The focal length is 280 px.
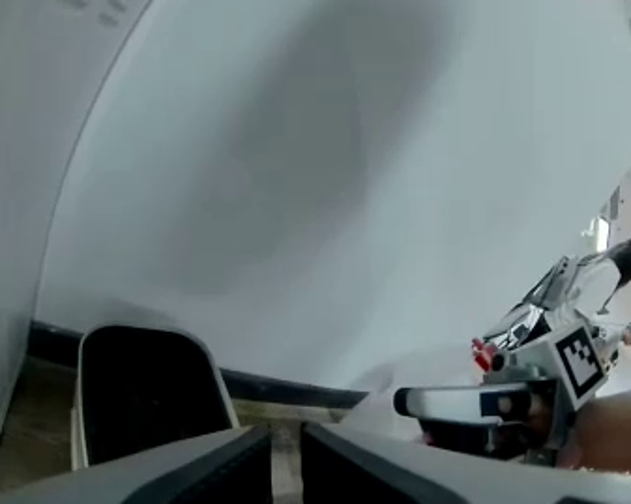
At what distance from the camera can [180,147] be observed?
1.031 ft

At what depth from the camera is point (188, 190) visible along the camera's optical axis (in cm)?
34.4

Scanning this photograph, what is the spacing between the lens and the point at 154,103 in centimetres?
27.8

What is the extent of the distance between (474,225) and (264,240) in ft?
1.46

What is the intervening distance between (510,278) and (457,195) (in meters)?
0.44

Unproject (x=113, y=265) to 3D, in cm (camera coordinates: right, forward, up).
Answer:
(-29.1, 35.0, -1.2)

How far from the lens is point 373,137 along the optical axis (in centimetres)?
39.8

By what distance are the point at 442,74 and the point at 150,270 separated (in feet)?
1.71

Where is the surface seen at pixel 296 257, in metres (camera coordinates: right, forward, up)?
(-0.030, 0.460, -0.009)

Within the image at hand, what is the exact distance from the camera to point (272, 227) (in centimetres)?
41.6

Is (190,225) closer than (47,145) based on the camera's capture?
No

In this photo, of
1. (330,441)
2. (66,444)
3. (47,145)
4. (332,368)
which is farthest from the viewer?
(332,368)

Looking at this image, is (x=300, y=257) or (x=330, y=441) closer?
(x=330, y=441)

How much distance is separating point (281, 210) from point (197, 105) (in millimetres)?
179

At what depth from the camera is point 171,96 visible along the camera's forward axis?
0.28m

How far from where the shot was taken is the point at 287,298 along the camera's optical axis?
502 mm

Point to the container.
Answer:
[143, 390]

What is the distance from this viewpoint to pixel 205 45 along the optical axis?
268 mm
